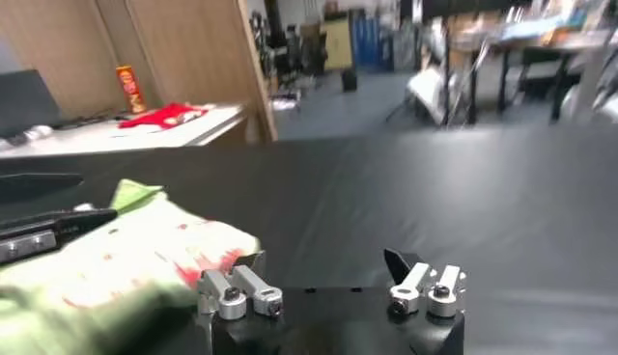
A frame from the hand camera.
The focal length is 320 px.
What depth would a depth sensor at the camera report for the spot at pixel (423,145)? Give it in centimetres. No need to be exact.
55 centimeters.
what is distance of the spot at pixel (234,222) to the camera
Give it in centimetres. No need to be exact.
43 centimeters.
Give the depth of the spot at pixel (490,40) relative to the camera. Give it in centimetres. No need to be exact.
181 centimeters.
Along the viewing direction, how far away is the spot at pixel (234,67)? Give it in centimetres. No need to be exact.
153 centimeters.
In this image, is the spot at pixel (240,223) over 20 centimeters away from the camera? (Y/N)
Y.
